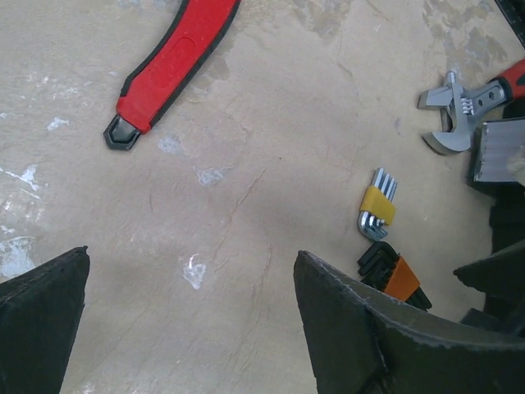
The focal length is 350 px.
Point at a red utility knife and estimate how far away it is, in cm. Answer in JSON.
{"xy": [155, 84], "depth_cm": 23.0}
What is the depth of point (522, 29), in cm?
39.5
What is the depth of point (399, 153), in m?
0.318
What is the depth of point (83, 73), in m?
0.232
